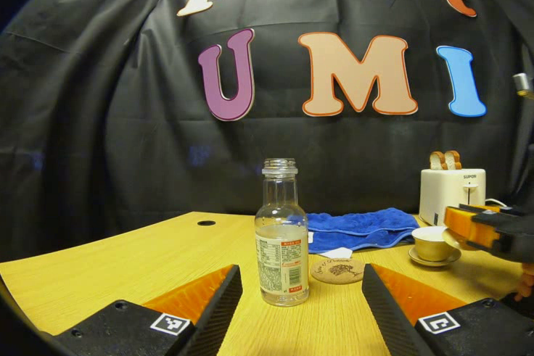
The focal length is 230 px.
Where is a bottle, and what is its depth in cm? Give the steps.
Location: (281, 220)
Edges: (255, 232), (308, 232)
Apparent span = 308 − 255 = 53 px
True span ≈ 5.4 cm
Distance = focal length × true span / apparent span = 230 × 5.4 / 53 = 23.4 cm
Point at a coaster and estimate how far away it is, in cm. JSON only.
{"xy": [339, 270], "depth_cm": 32.0}
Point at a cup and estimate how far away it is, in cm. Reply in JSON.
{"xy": [432, 248], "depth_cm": 28.8}
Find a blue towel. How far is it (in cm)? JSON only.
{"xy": [355, 231], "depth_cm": 45.7}
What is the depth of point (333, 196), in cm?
66.8
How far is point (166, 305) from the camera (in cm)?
8.3
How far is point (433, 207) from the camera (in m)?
0.482
